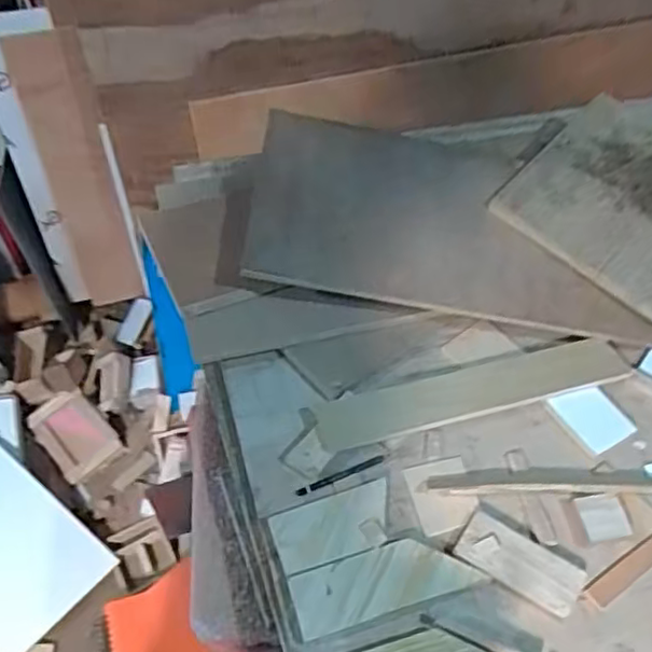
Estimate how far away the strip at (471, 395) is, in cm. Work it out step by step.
Edges: (315, 429), (619, 355)
Actual span ~ 36.4 cm
Apparent span = sqrt((619 - 315)**2 + (429 - 355)**2) = 313 px
Focal length ~ 690 px
Depth = focal length * actual span / apparent span = 690 * 36.4 / 313 = 80.2 cm
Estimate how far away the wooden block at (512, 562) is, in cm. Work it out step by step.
Edges: (463, 527), (578, 597)
Actual span ~ 13.7 cm
Apparent span = sqrt((578 - 463)**2 + (597 - 527)**2) = 135 px
Depth = focal length * actual span / apparent span = 690 * 13.7 / 135 = 70.0 cm
